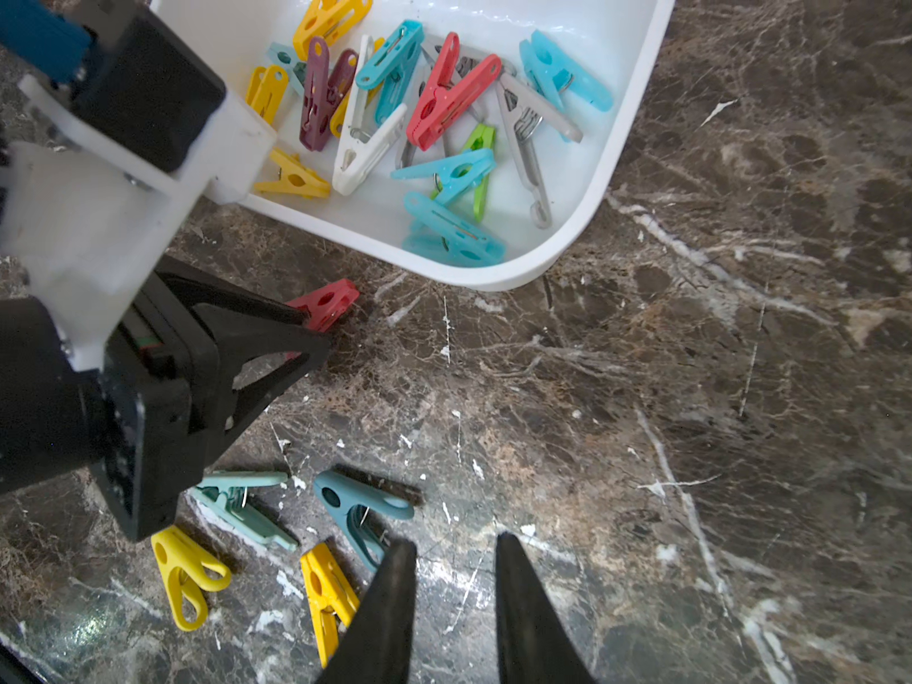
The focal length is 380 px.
Suppose you stand behind the camera facing the same way. Which shoulder, right or left, is the teal clothespin at pixel <221, 490> farther from? right
Counting pixel columns from the left edge, does the teal clothespin at pixel <221, 490> come before the middle column? yes
